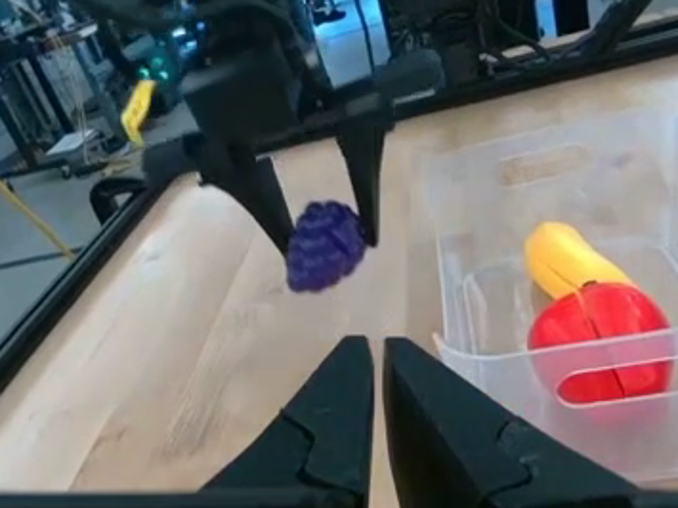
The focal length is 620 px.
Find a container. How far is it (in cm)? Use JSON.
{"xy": [631, 172], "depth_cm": 38.7}
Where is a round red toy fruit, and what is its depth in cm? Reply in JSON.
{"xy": [606, 310], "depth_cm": 25.2}
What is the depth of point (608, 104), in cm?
55.8
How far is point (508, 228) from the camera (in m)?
0.414
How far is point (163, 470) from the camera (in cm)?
32.5
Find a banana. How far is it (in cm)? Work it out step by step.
Location: (562, 262)
Opposite edges: (547, 293), (591, 248)
Size in the image = sqrt((591 - 547)^2 + (293 - 248)^2) = 63 px
Real size ≈ 3.4 cm
Distance from the camera = focal length * real size / size in the image = 620 * 3.4 / 63 = 33.5 cm
